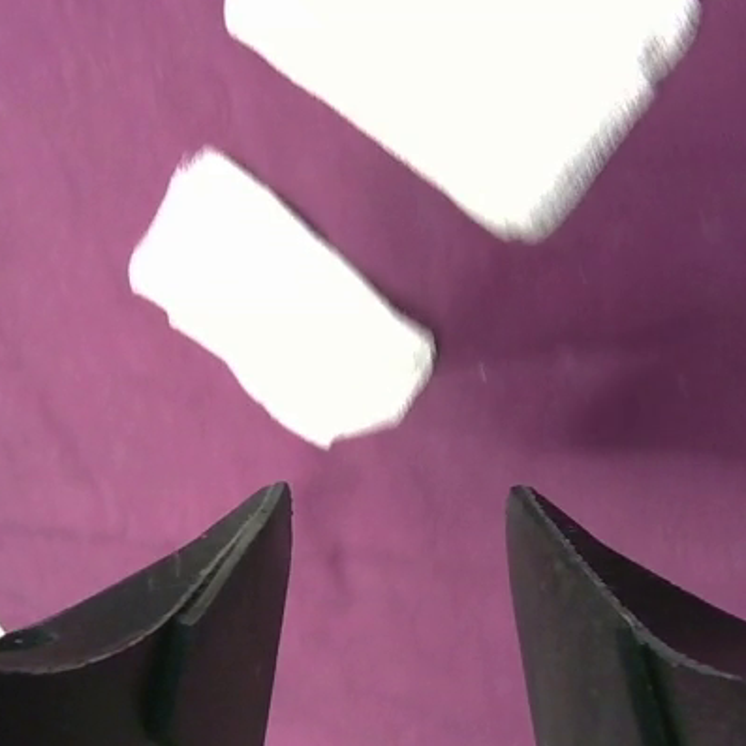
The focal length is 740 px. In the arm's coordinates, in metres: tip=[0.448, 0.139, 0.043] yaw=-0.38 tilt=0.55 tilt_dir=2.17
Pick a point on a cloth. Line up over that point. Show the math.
Cloth: pixel (495, 70)
Going straight down, the gripper lands at: (451, 436)
Gap right in the image ≈ 0.007 m
Gap up in the image ≈ 0.078 m
Image right, in the arm's axes = (cos(yaw), sin(yaw)) = (cos(-0.38), sin(-0.38)) = (0.929, -0.371)
Image up, in the arm's axes = (-sin(yaw), cos(yaw)) = (0.371, 0.929)
Move = gap right · image right + gap up · image up = 0.007 · (0.929, -0.371) + 0.078 · (0.371, 0.929) = (0.035, 0.070) m
Goal = tip + move = (0.448, 0.139) + (0.035, 0.070) = (0.483, 0.209) m
Length of the move = √(0.035² + 0.070²) = 0.078 m
Already lined up (within 0.02 m)? 0.078 ≥ 0.02, so no
